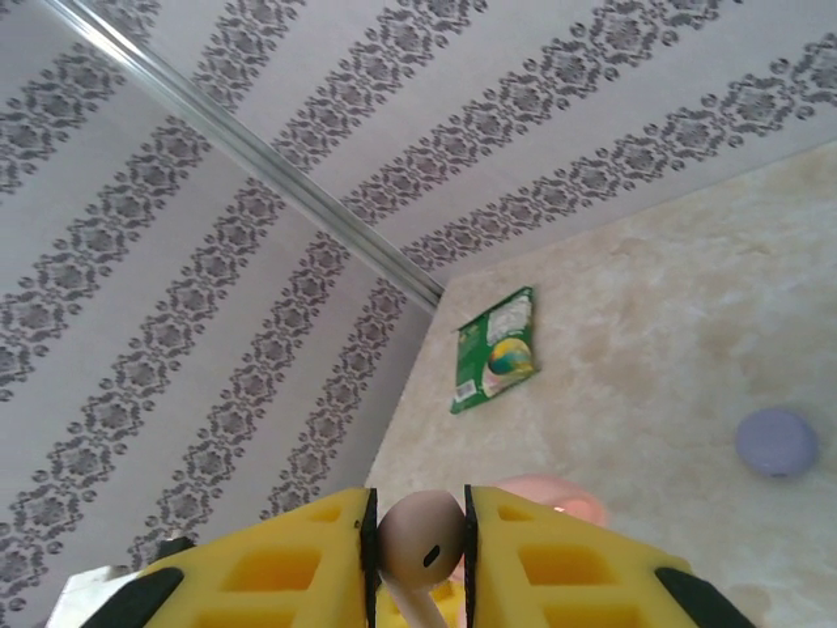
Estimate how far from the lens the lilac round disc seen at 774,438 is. 357 mm.
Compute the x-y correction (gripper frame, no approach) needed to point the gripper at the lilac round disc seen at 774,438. 250 mm to the right / 158 mm down.
